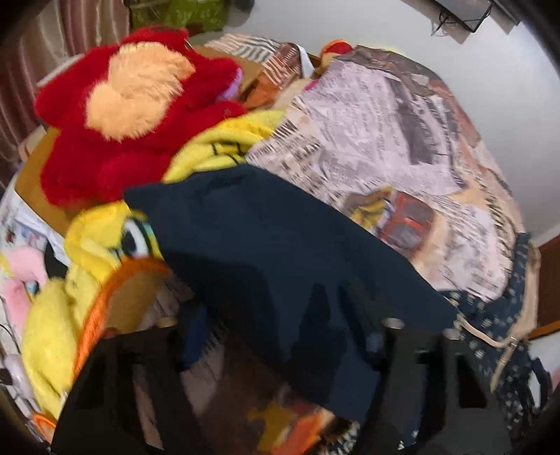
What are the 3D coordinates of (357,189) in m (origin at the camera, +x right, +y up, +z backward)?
(0.069, 0.033, -0.182)

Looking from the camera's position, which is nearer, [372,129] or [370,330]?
[370,330]

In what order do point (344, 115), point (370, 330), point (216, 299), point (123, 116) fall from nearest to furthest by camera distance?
point (370, 330) < point (216, 299) < point (123, 116) < point (344, 115)

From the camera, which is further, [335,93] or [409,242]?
[335,93]

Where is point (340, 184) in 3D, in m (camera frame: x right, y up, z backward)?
(0.051, 0.036, -0.178)

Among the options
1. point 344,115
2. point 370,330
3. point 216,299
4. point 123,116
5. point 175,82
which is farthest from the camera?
point 344,115

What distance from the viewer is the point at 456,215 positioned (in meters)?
0.18

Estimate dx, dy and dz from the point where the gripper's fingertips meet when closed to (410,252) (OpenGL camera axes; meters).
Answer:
(0.125, 0.009, -0.047)

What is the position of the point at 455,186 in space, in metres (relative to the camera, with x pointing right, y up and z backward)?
(0.287, 0.065, -0.261)

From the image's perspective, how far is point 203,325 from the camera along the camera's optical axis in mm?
77

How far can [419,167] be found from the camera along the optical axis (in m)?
0.26

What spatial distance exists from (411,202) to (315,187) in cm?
10.6

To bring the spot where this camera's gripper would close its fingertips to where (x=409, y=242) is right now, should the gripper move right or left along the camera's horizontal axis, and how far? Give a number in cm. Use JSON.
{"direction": "right", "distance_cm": 12.2}

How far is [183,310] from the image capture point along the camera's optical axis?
2.96 inches

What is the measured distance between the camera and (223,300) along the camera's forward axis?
92 millimetres

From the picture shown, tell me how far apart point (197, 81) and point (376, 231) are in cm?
26.2

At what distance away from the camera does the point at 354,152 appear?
0.20 metres

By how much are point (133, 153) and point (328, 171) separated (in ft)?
0.60

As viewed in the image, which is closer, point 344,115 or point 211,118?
point 211,118

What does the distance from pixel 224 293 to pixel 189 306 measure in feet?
0.06

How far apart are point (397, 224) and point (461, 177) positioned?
0.828ft

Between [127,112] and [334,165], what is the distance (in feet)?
0.69

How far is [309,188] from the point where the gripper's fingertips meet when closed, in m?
0.08

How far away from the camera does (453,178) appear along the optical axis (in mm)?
270

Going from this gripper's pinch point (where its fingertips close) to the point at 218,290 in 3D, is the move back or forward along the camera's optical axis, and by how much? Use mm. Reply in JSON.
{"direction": "back", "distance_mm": 37}

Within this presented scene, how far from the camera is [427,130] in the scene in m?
0.28

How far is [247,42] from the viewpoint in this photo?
483 millimetres
